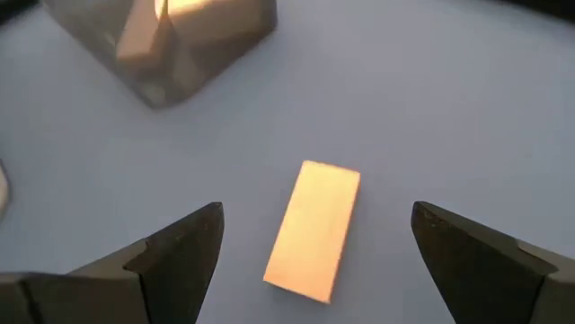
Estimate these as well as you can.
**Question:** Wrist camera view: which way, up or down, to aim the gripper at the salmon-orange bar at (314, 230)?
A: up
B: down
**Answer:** B

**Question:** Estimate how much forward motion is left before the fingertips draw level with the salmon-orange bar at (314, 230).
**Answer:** 16 mm

